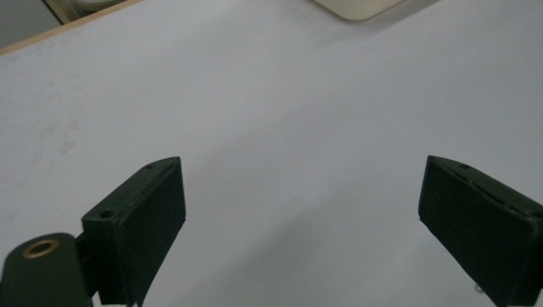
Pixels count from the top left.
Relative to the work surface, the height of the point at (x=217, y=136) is 0.0cm.
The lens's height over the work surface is 14.7cm.
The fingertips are 4.9cm off the work surface.
